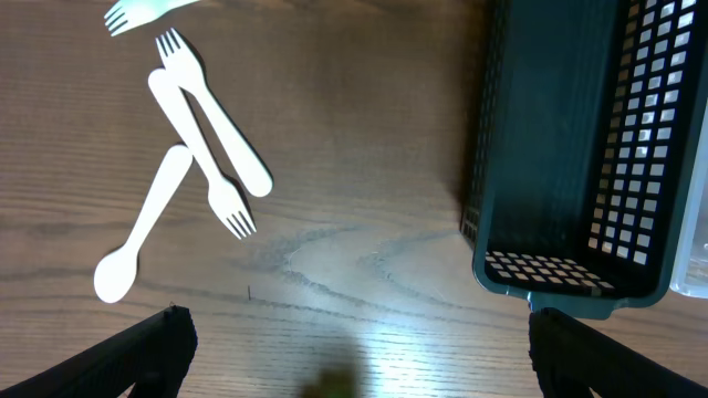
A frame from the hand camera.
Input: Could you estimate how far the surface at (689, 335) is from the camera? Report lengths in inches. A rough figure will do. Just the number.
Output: 13
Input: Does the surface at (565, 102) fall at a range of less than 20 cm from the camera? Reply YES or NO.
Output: NO.
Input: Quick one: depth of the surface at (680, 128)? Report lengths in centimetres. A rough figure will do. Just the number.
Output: 23
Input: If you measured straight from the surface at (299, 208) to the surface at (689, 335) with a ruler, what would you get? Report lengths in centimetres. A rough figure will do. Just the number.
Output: 37
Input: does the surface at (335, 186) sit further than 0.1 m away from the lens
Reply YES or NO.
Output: YES.
